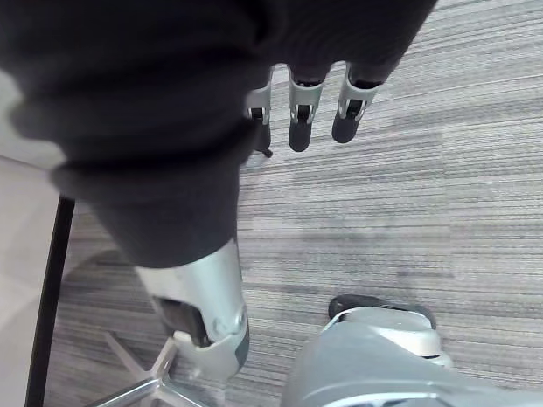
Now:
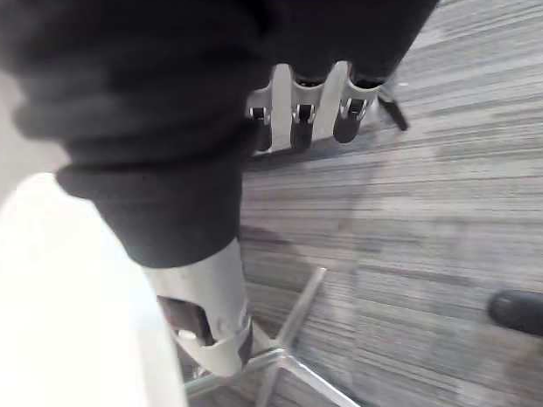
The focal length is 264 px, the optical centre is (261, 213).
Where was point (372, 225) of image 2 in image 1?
[244, 244]
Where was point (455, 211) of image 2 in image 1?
[305, 229]
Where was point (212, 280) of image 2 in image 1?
on the gripper
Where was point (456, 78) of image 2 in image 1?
hidden
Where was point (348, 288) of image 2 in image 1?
hidden
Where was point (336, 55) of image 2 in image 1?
on the gripper
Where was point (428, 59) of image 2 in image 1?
[287, 95]
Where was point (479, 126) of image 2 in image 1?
[323, 156]
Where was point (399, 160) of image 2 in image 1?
[265, 183]
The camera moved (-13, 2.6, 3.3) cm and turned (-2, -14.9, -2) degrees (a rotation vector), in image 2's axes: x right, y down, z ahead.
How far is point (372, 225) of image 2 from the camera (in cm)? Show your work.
In image 1: (244, 244)
Lens distortion: small
With the camera's turn undone = (244, 244) rotated by (2, 14.9, 2) degrees = (312, 236)
Shift in x = 312 - 372 = -60 px
Pixels from centre = 312 - 261 = 51 px
Depth = (focal length × move right - pixels from centre × move ahead) / shift = (264 × (-13) - 51 × 3.3) / (-60) = (-3432 - 168.3) / (-60) = -3600.3 / (-60) = 60.0 cm
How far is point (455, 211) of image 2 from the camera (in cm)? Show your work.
In image 1: (305, 229)
Lens distortion: small
With the camera's turn undone = (305, 229) rotated by (2, 14.9, 2) degrees = (380, 224)
Shift in x = 380 - 455 = -75 px
Pixels from centre = 380 - 261 = 119 px
Depth = (focal length × move right - pixels from centre × move ahead) / shift = (264 × (-13) - 119 × 3.3) / (-75) = (-3432 - 392.7) / (-75) = -3824.7 / (-75) = 51.0 cm
